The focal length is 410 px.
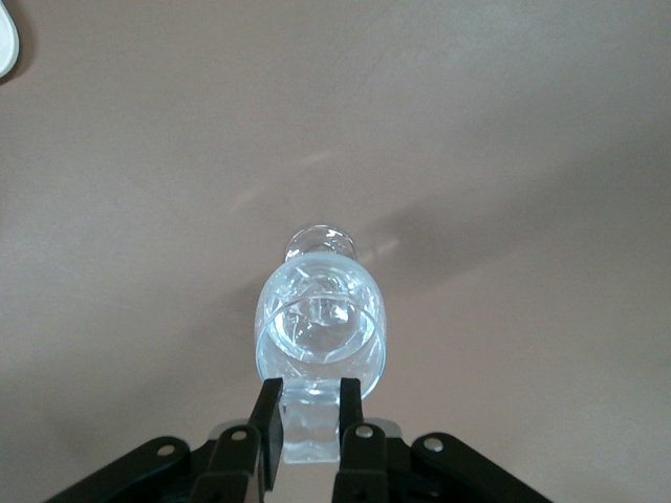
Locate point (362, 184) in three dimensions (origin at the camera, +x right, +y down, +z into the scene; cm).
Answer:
(2.2, -6.3, 37.5)

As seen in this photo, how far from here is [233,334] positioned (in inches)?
15.88

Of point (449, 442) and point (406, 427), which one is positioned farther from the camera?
point (406, 427)

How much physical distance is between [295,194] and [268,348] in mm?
192

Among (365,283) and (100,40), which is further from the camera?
(100,40)

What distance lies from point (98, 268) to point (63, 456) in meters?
0.215

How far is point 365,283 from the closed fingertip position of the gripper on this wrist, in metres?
0.089

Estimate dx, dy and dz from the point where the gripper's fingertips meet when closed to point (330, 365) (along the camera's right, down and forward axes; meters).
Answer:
(0.007, -0.001, 0.048)

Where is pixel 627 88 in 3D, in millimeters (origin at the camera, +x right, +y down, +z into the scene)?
(262, -149, 363)

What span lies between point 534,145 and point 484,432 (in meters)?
0.303

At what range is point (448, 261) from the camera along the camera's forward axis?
15.50 inches

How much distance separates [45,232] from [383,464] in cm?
40.0

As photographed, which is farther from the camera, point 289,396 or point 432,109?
point 432,109

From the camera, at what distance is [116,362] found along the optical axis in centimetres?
40.6

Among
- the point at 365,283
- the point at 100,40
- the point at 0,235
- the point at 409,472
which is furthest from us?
the point at 0,235

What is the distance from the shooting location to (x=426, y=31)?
1.142 ft

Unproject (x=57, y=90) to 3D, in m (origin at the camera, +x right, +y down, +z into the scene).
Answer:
(-0.243, -0.141, 0.348)

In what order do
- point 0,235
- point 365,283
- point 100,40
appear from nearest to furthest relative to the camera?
point 365,283
point 100,40
point 0,235

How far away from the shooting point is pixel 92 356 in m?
0.403

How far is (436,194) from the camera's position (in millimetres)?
379

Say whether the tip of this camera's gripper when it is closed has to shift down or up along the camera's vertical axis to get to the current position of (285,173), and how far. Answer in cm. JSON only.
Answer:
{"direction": "up", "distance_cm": 13.3}

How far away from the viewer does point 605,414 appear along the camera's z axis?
0.438m

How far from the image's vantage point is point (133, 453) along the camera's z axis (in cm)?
10.8

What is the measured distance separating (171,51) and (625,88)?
40.4 centimetres

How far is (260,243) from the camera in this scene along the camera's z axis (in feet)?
1.260

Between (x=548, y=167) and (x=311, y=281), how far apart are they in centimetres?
27.3

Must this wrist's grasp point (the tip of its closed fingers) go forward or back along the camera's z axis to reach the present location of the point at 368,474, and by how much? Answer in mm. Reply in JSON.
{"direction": "back", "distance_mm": 72}
